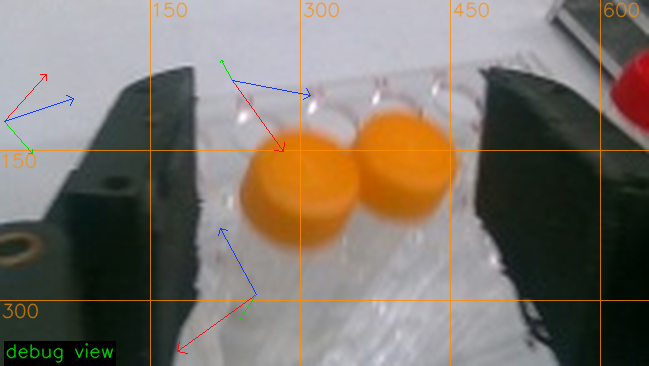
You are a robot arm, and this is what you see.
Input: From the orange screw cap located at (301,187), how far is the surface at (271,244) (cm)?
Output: 1.3 centimetres
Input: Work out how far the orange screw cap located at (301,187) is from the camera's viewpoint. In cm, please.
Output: 13.0 centimetres
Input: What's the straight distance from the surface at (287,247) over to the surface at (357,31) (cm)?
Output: 24.6 centimetres
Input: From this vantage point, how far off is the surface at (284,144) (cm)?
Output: 13.6 centimetres
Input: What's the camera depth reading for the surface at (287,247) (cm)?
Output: 13.6 centimetres
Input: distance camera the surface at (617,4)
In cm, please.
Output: 38.0 centimetres
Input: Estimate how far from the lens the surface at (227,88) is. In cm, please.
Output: 31.3 centimetres
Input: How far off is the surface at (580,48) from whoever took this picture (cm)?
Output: 41.2 centimetres
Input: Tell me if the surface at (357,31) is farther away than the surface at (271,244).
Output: Yes
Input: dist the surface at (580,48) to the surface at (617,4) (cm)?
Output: 3.6 centimetres
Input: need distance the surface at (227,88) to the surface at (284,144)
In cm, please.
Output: 18.4 centimetres
